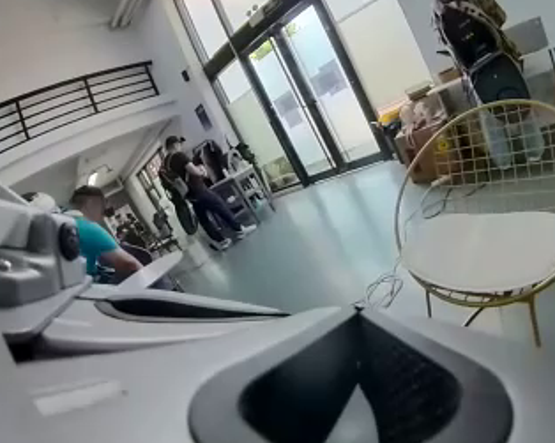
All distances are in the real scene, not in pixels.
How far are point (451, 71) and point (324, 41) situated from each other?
1.887m

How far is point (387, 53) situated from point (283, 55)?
5.139ft

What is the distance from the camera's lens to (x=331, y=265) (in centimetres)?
179.7

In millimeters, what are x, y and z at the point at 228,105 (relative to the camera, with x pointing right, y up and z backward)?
(-963, 2079, -4700)

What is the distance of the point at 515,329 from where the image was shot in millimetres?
645

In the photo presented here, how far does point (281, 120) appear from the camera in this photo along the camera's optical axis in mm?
4106

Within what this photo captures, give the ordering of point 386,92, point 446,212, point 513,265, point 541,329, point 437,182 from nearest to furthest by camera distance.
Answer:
point 513,265 < point 541,329 < point 446,212 < point 437,182 < point 386,92

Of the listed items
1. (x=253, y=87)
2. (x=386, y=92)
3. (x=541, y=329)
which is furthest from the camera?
(x=253, y=87)

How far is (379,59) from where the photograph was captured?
2.659m

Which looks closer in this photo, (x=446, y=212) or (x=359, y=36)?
(x=446, y=212)

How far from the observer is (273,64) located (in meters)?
3.658

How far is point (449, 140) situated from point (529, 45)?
99.0cm

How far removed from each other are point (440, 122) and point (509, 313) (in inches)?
64.90

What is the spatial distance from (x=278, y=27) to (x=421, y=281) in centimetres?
399.9

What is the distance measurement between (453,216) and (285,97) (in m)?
3.704

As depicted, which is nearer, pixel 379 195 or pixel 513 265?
pixel 513 265

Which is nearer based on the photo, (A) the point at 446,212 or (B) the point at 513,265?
(B) the point at 513,265

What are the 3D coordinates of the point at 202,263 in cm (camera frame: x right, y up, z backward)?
(-98.8, -55.7, -362.7)

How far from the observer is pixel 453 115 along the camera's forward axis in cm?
187.3

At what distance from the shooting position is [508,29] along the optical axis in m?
1.083

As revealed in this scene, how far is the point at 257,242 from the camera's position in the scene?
3.148 meters

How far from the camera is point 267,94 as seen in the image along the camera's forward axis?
402.3cm

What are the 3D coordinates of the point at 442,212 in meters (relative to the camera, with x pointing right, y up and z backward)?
(1.060, 0.034, -1.503)
